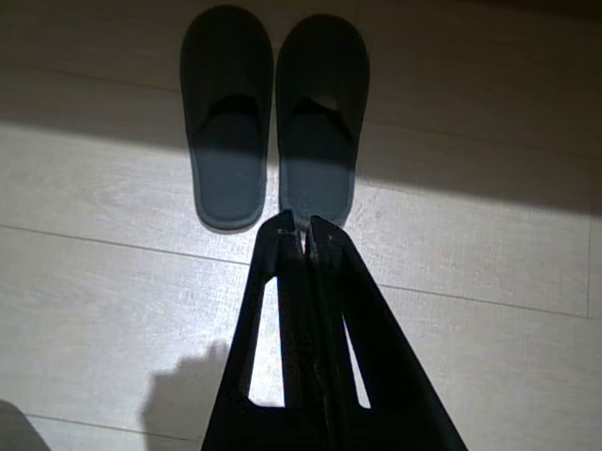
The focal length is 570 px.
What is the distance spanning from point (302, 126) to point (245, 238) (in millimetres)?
145

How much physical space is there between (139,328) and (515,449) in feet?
1.40

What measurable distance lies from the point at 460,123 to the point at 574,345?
289 millimetres

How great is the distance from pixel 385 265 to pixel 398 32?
29.8 centimetres

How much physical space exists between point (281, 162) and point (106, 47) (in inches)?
10.06

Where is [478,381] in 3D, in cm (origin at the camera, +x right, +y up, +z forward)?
(19.3, -17.3, 63.0)

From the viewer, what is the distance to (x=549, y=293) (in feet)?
2.19

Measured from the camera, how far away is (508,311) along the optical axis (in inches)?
25.81

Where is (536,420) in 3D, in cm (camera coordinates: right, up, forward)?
(25.5, -21.4, 62.7)

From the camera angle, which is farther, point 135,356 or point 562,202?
point 562,202

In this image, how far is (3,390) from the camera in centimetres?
56.2

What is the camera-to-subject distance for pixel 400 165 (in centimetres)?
68.5

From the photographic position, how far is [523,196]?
69.3 centimetres

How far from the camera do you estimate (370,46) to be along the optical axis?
2.365 ft

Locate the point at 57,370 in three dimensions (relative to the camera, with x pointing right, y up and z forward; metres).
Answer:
(-0.260, -0.154, 0.575)

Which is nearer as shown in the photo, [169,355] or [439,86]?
[169,355]

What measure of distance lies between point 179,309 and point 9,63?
1.182 ft

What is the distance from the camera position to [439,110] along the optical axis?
71.0 centimetres

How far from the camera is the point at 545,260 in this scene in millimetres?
677

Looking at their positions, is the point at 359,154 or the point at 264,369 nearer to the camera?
the point at 264,369

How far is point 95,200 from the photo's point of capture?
627 millimetres
